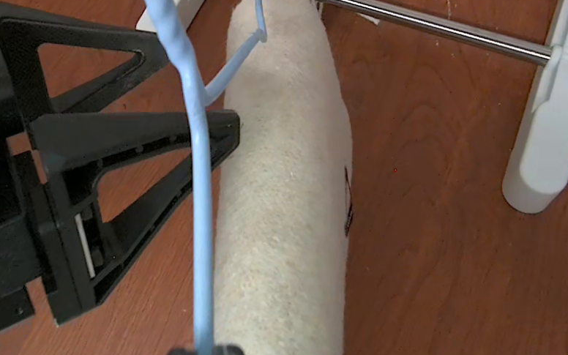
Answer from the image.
Tell me if the surface at x=444, y=137 is beyond 30cm from the camera. (yes/no) -> yes
Tell me if the surface at x=77, y=340 is beyond 27cm from the camera. (yes/no) -> yes
Tell me if the surface at x=88, y=215 is beyond 40cm from the camera. (yes/no) -> no
Tell me if the surface at x=514, y=300 is beyond 30cm from the camera. (yes/no) -> yes
